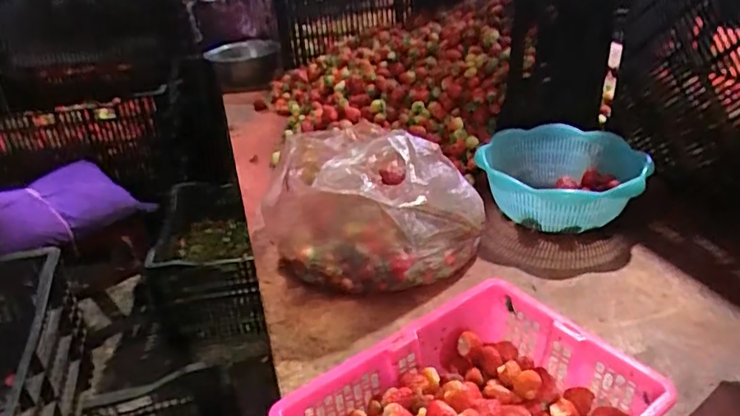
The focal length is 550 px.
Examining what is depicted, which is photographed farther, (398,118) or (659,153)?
(398,118)

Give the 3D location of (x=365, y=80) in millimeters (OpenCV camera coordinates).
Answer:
(-11, -313, 1364)

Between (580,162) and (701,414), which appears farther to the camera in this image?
(580,162)

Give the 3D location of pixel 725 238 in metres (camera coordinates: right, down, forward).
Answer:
(0.513, 0.045, 0.798)

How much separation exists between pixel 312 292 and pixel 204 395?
0.968 feet

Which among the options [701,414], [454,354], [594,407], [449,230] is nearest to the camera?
[701,414]

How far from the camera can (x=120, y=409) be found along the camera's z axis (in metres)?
0.826

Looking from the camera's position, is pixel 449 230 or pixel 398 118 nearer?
pixel 449 230

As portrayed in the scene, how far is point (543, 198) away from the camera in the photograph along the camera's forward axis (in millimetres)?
805

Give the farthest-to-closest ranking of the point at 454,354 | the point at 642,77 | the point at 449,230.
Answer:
the point at 642,77 > the point at 449,230 > the point at 454,354

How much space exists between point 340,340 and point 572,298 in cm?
30.3

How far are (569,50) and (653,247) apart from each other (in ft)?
1.625

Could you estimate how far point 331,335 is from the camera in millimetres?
660

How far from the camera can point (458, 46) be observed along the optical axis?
1.351m

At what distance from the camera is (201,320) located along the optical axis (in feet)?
3.933

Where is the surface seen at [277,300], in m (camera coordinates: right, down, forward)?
(-0.119, 0.119, 0.714)

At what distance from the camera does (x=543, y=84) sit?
1.136m

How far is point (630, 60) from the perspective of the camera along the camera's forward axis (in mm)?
1054

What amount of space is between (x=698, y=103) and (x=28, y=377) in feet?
3.428

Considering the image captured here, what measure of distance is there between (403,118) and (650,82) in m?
0.474

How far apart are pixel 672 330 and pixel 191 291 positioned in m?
0.882

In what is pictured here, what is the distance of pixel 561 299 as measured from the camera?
2.318ft

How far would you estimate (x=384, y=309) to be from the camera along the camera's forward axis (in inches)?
27.56
